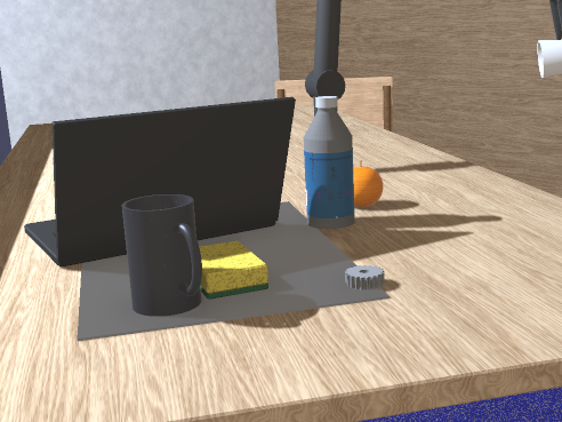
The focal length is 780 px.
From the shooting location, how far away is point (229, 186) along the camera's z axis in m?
1.044

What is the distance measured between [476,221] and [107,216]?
50.5 cm

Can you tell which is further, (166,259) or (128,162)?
(128,162)

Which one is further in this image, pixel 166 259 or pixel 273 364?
pixel 166 259

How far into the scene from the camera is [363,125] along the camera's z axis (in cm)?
206.8

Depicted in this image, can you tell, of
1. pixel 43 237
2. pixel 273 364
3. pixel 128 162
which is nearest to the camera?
pixel 273 364

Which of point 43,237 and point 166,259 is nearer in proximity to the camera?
point 166,259

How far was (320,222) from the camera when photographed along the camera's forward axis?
3.584 feet

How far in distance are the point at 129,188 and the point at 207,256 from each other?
148 millimetres

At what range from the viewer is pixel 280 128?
103.2 centimetres

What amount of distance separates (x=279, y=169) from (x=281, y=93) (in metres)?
1.782

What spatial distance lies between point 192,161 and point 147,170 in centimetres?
5.8

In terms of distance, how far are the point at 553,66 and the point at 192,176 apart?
88.9 cm

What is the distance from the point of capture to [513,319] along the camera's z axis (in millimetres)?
750

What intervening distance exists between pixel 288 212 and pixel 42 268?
1.231 ft

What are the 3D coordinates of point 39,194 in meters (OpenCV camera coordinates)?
(-0.431, -0.029, 1.419)

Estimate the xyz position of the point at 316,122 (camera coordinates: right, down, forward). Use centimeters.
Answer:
(4.9, -12.0, 107.3)

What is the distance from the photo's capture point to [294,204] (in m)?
1.254

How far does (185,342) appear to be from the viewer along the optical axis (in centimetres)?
74.2

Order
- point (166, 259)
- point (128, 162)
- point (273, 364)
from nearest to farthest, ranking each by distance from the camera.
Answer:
point (273, 364) → point (166, 259) → point (128, 162)

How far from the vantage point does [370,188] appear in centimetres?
117.6

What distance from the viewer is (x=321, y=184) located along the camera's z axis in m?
1.078

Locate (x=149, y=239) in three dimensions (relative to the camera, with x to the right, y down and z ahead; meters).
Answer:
(-0.131, 0.028, 0.785)
